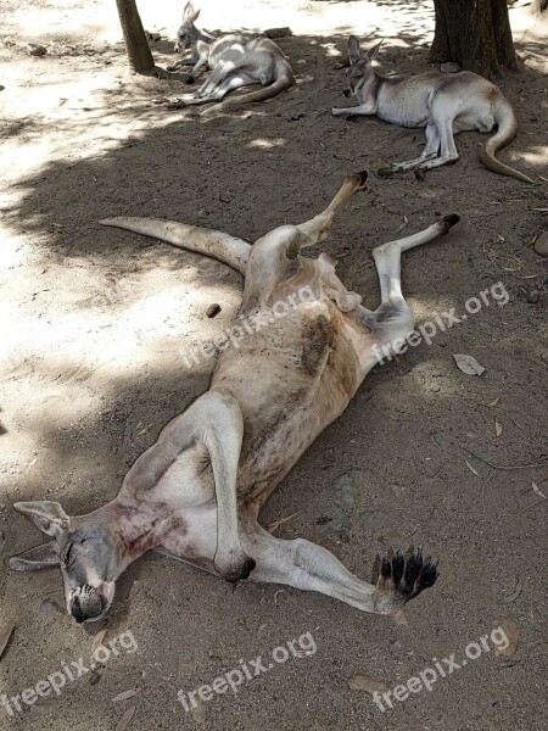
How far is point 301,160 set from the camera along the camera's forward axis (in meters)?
5.41

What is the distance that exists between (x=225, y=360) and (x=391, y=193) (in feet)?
7.37

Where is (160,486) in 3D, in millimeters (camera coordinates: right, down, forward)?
(-452, 481, 2799)

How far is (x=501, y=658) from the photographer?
238cm

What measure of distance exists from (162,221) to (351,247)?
1228mm

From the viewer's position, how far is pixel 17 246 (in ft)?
15.7

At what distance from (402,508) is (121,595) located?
1179mm

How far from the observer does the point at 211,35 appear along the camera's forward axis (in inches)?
319

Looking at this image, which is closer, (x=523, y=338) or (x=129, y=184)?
(x=523, y=338)

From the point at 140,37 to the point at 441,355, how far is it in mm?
5537

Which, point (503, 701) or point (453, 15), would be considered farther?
point (453, 15)

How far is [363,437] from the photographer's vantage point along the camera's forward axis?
3.23 m

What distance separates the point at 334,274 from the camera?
12.3 ft

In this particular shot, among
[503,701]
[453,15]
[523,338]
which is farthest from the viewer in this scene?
[453,15]

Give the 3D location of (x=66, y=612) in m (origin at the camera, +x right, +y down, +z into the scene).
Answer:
(-0.80, 0.96, 2.73)

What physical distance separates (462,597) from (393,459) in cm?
70

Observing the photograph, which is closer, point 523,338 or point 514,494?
point 514,494

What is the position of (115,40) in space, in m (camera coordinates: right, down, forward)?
(-1.94, -3.96, 8.61)

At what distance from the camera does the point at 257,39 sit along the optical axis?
7.42m

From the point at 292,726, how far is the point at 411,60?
21.4 feet

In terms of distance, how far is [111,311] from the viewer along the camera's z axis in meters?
4.17

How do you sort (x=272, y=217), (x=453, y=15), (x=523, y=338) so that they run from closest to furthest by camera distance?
(x=523, y=338) → (x=272, y=217) → (x=453, y=15)

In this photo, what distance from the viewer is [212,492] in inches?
111
